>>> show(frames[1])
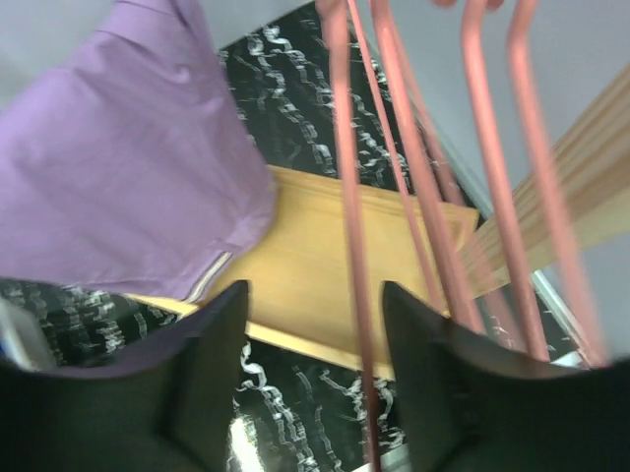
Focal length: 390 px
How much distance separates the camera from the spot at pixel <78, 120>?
27.1cm
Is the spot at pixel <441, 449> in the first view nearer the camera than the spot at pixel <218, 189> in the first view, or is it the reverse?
The spot at pixel <441, 449> in the first view
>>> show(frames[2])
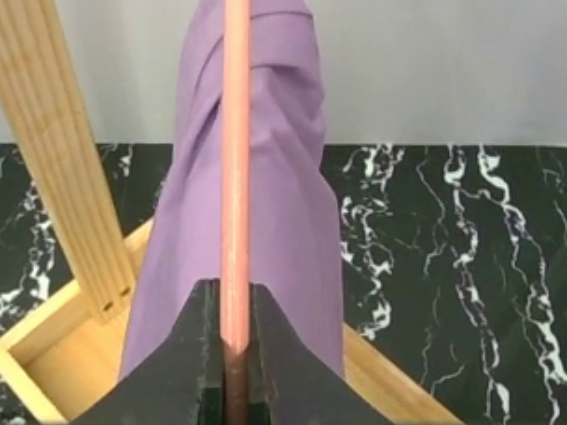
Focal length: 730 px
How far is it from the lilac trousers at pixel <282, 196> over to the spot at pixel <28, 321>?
45.4cm
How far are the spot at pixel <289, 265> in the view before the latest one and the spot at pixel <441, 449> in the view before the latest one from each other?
48.6cm
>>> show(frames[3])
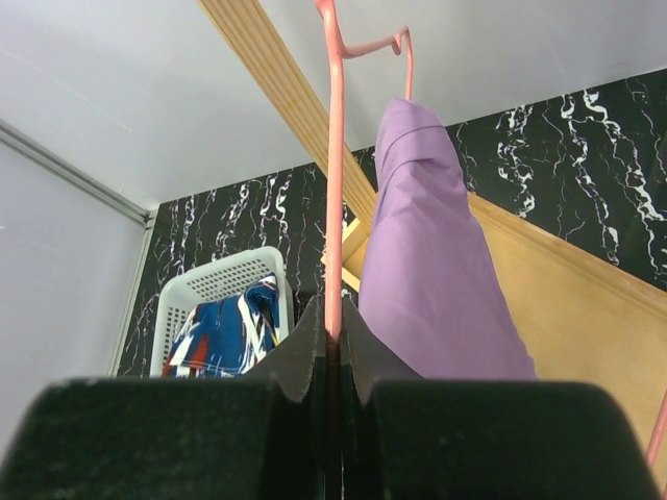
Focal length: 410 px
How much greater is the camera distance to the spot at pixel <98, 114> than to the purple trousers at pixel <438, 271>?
54.8cm
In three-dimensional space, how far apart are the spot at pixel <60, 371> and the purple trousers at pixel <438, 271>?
92.6cm
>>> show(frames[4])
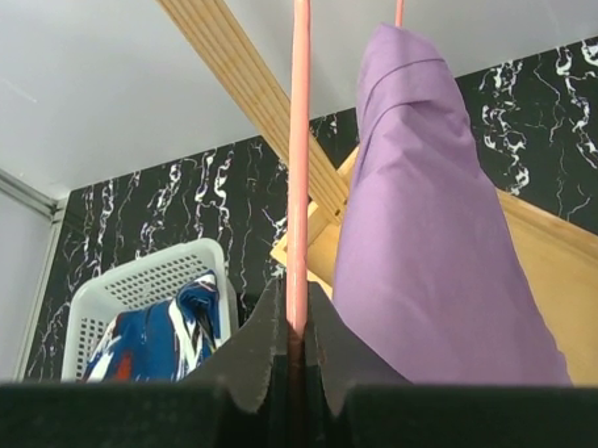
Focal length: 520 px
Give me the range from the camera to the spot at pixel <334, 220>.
74.7cm
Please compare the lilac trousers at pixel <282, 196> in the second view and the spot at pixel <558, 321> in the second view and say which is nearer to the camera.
The lilac trousers at pixel <282, 196> in the second view
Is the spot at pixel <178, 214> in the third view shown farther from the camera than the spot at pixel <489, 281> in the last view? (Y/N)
Y
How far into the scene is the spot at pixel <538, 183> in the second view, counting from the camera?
78.0cm
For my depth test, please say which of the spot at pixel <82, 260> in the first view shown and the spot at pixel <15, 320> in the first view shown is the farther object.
The spot at pixel <15, 320> in the first view shown
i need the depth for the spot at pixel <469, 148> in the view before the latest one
74.6cm
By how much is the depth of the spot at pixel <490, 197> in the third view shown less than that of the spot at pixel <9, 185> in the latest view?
34.0cm
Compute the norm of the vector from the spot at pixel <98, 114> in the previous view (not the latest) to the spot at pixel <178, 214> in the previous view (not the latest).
30.0cm
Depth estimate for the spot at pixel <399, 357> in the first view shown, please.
12.0cm
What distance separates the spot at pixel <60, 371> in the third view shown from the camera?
85.1cm
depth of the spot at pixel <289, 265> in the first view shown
56.1cm
